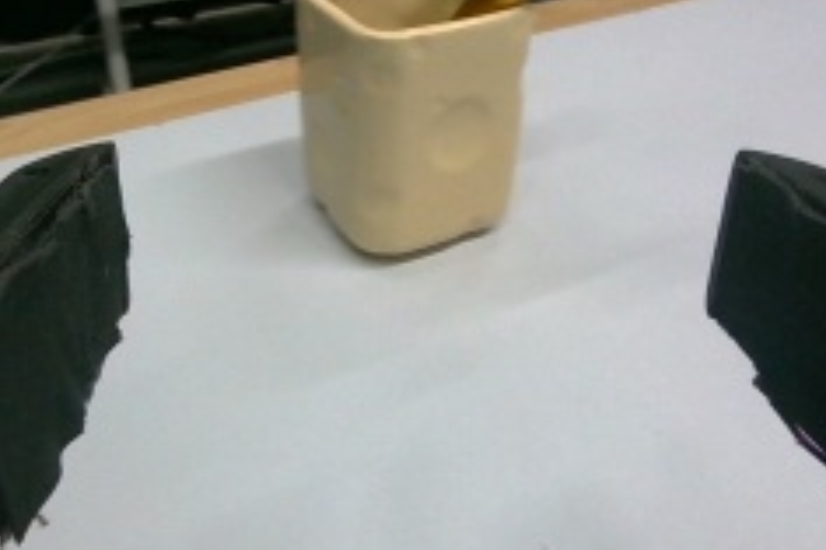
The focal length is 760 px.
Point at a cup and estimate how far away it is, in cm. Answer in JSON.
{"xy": [407, 71], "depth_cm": 29.1}
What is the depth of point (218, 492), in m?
0.246
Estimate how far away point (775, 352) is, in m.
0.089
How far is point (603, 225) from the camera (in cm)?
36.8
